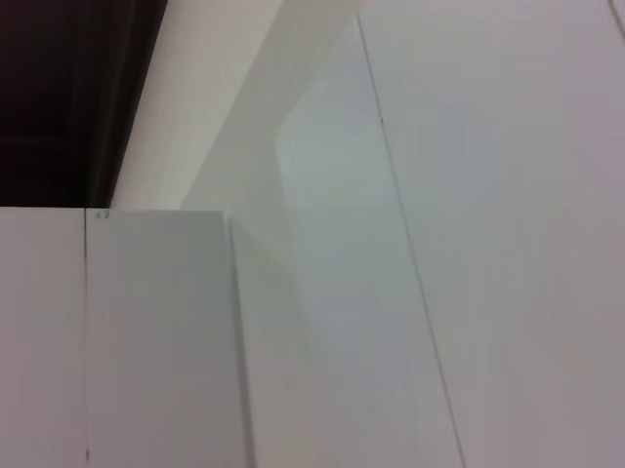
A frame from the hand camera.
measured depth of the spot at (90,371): 124 cm
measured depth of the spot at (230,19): 134 cm
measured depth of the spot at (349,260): 89 cm
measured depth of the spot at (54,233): 131 cm
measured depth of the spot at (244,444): 128 cm
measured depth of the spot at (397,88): 77 cm
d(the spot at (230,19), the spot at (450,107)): 82 cm
